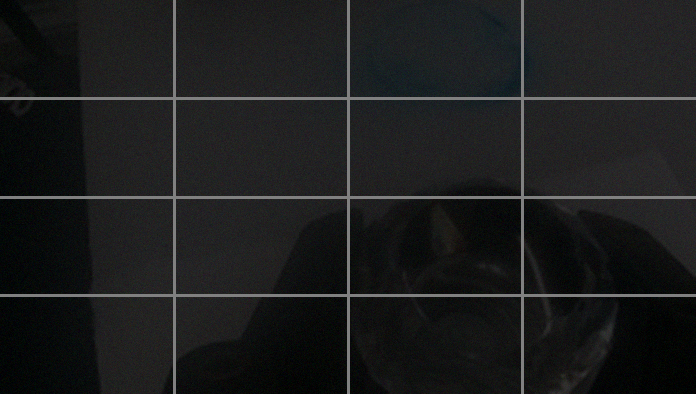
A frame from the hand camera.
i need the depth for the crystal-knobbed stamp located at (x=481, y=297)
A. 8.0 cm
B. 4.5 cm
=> A.
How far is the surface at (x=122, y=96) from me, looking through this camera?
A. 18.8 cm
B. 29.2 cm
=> A.
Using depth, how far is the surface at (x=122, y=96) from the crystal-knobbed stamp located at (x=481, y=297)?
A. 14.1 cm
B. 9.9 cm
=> A.
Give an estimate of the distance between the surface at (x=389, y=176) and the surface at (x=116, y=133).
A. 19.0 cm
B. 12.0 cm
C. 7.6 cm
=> C.
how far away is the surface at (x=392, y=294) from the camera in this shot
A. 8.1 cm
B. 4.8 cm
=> A.
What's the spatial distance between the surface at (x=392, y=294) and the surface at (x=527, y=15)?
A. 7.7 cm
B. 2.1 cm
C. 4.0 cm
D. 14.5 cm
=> D.
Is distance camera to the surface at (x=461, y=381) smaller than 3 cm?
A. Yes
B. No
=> B.
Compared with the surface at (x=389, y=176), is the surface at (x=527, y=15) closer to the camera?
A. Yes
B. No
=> B.
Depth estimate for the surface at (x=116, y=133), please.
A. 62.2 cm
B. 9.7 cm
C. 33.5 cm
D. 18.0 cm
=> D.
